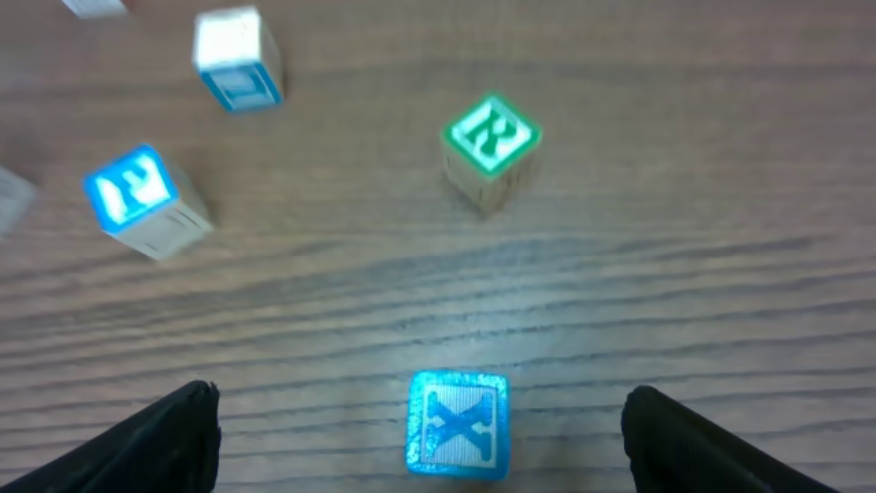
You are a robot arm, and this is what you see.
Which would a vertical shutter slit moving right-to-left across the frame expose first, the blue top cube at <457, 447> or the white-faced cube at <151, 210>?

the blue top cube

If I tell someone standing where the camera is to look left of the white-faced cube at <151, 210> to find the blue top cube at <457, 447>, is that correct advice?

no

